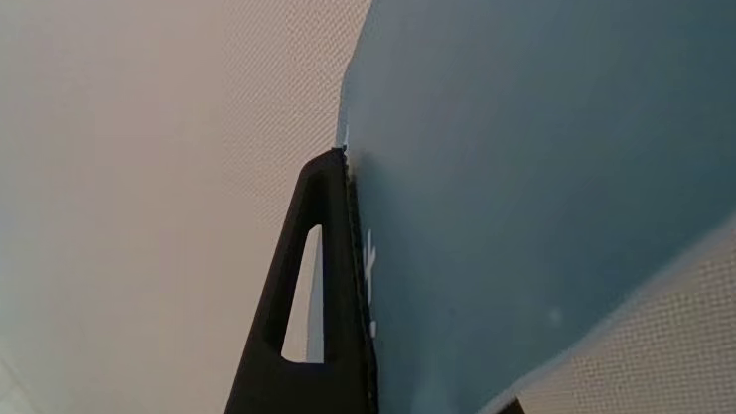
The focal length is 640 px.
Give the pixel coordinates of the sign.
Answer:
(605, 106)

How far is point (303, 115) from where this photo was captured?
0.652 feet

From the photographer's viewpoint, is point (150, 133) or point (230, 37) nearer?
point (230, 37)

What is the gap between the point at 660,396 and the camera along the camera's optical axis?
0.526 ft

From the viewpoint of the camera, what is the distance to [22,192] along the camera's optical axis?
18.19 inches

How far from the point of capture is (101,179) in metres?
0.339

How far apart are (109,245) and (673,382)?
1.048 feet

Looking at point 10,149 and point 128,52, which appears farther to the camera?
point 10,149

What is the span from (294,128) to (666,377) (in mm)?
123

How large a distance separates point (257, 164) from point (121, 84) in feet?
0.294

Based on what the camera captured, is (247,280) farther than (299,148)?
Yes

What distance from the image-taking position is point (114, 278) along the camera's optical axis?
1.311 feet

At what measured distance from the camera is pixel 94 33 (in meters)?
0.265

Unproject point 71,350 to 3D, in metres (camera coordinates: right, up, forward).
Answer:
(-0.291, -0.142, 0.594)

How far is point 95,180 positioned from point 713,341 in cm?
30.4

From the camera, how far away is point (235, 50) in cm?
20.6

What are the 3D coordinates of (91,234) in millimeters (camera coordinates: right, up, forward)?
(-178, -18, 392)

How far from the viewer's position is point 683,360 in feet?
0.496
